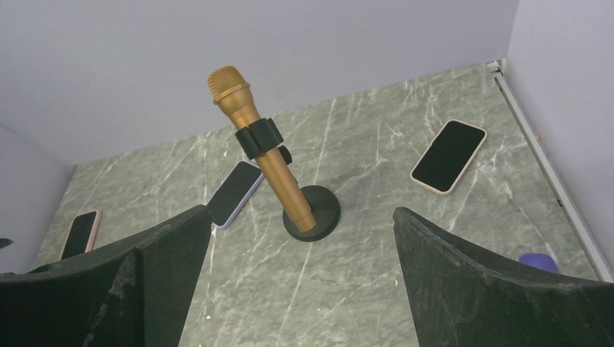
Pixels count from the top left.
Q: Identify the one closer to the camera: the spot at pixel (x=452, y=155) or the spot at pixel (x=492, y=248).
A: The spot at pixel (x=492, y=248) is the nearer one.
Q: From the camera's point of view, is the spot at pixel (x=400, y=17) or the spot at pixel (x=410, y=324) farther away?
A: The spot at pixel (x=400, y=17) is the farther one.
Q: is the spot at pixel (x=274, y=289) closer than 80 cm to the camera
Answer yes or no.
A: Yes
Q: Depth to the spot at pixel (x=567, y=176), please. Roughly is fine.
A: Its depth is about 50 cm.
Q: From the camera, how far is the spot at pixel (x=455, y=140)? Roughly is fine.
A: Depth: 57 cm.
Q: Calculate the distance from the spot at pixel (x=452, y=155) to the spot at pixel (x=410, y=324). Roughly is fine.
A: Best guess: 29 cm.
